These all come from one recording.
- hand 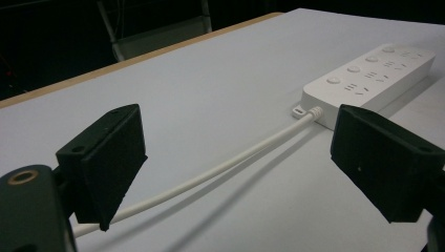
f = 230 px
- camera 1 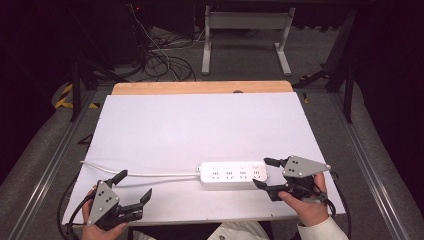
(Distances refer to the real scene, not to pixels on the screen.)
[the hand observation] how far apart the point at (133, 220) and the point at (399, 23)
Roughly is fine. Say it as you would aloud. Sixty-six centimetres.
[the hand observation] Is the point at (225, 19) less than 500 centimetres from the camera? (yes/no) Yes.
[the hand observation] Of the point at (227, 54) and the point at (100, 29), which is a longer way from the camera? The point at (100, 29).
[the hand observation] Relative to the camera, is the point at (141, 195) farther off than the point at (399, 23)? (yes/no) No.
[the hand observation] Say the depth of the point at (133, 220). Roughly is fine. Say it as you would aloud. Twenty centimetres.
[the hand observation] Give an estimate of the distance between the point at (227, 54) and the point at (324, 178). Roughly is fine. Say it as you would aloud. Thirty-five centimetres.
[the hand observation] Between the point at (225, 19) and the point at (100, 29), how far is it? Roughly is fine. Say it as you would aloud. One hundred seven centimetres.
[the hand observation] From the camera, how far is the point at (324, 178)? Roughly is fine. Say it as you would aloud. Twenty-one centimetres.
